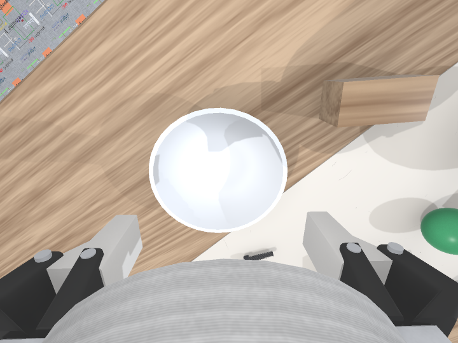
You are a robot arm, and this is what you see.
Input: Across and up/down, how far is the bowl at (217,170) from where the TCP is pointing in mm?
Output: left: 4 mm / up: 4 mm
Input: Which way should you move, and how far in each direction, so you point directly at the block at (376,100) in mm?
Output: right: 94 mm / up: 59 mm
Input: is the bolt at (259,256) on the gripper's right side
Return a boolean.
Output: true
